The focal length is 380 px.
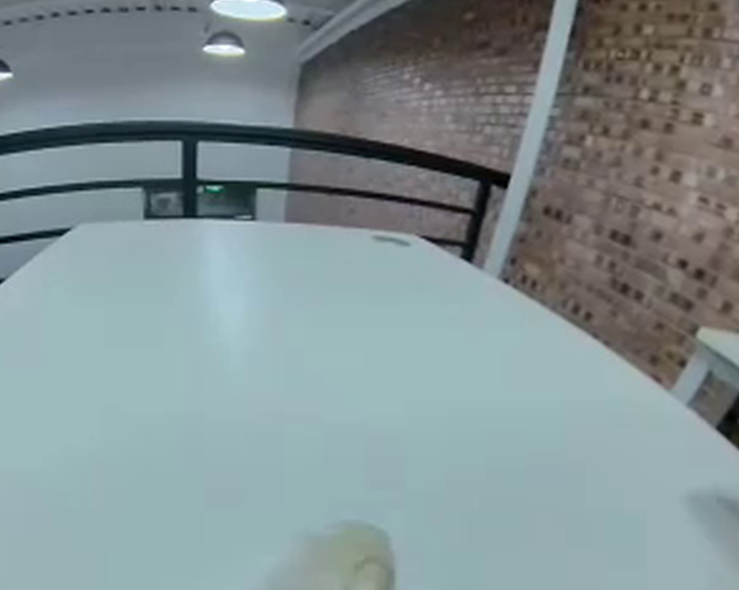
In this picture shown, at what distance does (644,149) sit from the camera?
4.523 feet

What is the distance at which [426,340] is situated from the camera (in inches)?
11.73

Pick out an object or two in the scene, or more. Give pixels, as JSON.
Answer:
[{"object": "small crumpled cream paper tissue", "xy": [328, 571]}]

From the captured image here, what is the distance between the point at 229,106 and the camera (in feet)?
16.569

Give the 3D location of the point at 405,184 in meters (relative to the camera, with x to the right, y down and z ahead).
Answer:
(0.267, -0.818, 2.911)

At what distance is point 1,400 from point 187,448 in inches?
4.48

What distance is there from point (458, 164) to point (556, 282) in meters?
0.695

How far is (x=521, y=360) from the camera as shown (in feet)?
0.977

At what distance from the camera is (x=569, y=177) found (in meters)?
1.702

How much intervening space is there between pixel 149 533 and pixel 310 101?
17.891ft

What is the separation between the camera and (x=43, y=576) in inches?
2.80

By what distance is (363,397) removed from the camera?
20.6cm

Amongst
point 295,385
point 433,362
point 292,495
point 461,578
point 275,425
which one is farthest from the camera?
point 433,362

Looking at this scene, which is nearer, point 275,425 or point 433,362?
point 275,425

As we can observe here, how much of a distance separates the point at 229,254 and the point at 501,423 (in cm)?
35.5

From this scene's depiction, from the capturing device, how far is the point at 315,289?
1.198 ft

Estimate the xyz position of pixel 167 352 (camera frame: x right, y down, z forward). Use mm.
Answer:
(-124, 30, 215)

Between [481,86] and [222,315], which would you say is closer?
[222,315]
